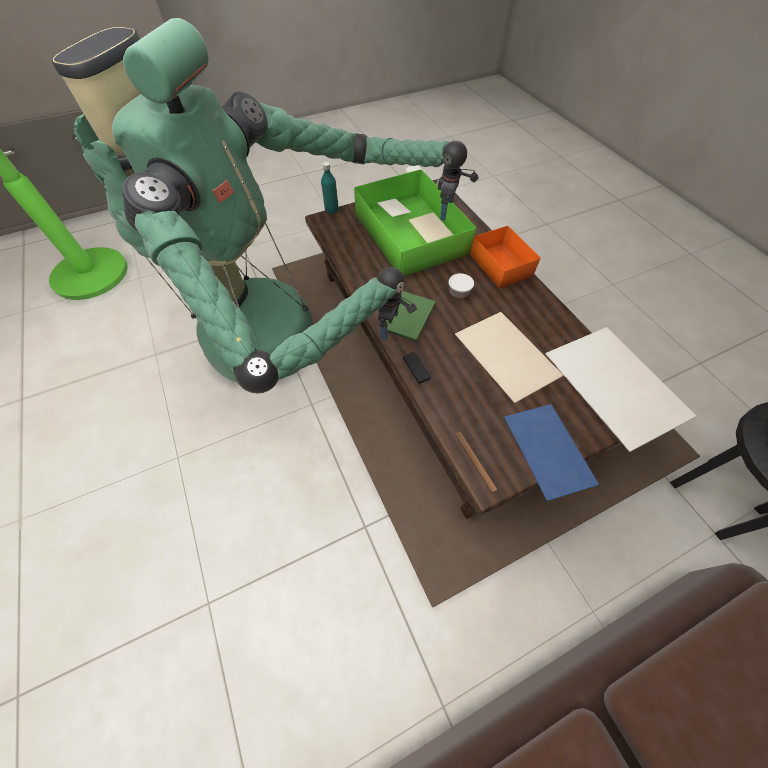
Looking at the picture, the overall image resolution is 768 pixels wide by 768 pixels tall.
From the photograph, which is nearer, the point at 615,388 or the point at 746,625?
the point at 746,625

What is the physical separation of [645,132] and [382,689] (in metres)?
3.571

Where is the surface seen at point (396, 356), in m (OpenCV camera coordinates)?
(0.047, -0.104, 1.499)

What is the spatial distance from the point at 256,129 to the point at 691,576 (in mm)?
2054

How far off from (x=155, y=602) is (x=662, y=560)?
183.7 centimetres

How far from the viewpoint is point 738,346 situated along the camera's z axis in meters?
2.006

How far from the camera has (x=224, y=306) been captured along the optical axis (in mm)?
1041

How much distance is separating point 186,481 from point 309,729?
96.9cm

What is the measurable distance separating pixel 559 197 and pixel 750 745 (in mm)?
2760

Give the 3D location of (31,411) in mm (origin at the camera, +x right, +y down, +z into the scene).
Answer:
(-1597, 125, 1802)

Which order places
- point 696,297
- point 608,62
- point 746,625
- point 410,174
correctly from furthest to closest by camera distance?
point 608,62 > point 696,297 > point 410,174 > point 746,625

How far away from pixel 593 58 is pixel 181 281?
3.454 meters

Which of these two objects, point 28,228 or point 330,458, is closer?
point 330,458

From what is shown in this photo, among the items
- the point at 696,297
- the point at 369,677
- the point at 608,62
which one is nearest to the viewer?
the point at 369,677

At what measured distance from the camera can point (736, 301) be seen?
2.173 meters

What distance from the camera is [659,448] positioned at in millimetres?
1701

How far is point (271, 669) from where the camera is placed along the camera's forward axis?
50.94 inches

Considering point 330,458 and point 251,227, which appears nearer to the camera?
point 251,227

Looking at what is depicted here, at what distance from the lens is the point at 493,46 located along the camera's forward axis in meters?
3.511

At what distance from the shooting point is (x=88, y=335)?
80.27 inches

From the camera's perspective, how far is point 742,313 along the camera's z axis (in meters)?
2.126

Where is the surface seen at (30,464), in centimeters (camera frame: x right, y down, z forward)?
(-148.2, 33.7, 166.7)

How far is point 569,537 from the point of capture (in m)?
1.514
